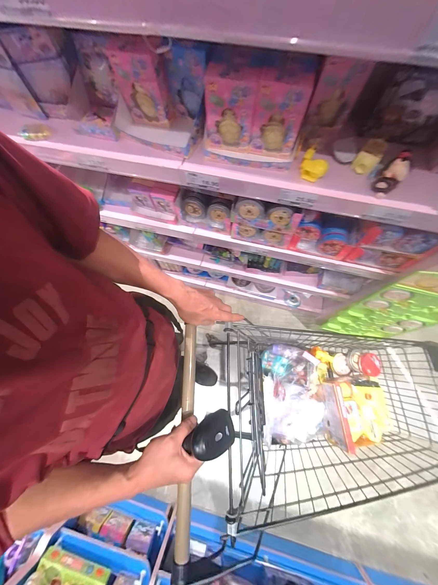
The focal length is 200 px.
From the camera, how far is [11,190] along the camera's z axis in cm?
21.2

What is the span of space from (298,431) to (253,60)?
1018 millimetres

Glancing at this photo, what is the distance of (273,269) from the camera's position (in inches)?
40.80

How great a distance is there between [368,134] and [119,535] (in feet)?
5.62

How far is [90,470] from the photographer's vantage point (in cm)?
31.1

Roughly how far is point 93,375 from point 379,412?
897mm

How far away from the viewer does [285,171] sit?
520 mm

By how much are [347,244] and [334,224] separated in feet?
0.31

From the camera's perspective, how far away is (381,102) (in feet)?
1.63

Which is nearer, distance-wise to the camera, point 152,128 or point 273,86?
point 273,86

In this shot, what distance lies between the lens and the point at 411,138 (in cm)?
54.1

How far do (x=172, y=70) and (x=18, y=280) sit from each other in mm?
617

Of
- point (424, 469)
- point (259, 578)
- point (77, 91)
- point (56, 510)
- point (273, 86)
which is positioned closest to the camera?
point (56, 510)

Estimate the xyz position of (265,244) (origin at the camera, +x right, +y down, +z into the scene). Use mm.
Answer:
(175, -182, 759)

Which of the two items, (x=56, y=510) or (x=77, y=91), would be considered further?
(x=77, y=91)

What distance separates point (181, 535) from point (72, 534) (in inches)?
30.34

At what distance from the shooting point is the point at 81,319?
273 millimetres

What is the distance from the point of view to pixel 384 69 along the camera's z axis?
17.07 inches

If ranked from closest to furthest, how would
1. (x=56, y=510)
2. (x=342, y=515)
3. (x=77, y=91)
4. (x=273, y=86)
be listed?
1. (x=56, y=510)
2. (x=273, y=86)
3. (x=77, y=91)
4. (x=342, y=515)

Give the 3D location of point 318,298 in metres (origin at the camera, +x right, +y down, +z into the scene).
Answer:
(0.604, 0.034, 1.224)

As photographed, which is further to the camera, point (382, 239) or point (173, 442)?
point (382, 239)

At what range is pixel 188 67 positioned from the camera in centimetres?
47.1

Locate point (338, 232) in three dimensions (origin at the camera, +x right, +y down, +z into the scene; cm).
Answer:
(39.8, -19.9, 67.1)
